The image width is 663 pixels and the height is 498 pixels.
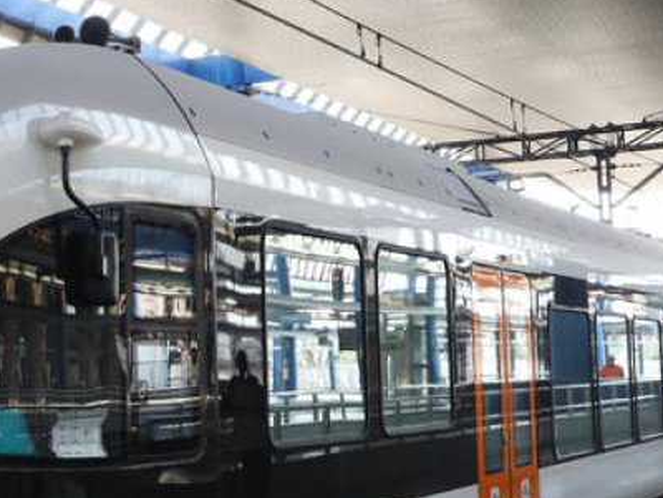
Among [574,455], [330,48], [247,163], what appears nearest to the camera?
[247,163]

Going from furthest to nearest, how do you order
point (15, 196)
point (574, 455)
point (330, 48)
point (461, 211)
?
point (330, 48) > point (574, 455) > point (461, 211) > point (15, 196)

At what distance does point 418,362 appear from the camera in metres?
9.66

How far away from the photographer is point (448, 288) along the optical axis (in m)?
10.4

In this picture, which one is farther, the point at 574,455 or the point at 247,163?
the point at 574,455

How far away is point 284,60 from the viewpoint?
1048 inches

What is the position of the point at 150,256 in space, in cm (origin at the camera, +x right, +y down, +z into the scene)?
(-82, 4, 689)

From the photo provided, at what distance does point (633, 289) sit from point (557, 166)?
25445 mm

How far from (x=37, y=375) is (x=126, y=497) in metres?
0.74

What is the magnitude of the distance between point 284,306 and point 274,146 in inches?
35.2

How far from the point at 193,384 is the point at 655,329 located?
9.95 meters

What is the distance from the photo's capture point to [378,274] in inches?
365

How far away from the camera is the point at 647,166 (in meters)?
45.7

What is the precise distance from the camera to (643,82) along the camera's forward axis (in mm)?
28716

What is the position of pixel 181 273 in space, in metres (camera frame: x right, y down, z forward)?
(-0.69, 0.11, 7.10)

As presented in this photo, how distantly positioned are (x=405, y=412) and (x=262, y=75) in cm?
2376

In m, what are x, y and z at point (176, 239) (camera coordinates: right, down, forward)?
(-0.72, -0.04, 7.09)

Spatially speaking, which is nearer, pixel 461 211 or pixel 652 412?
pixel 461 211

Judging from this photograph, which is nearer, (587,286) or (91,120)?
(91,120)

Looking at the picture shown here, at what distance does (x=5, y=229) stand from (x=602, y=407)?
8.68 meters

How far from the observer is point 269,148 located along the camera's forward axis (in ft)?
26.9

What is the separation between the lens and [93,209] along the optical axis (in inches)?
257

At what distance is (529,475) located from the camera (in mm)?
11749
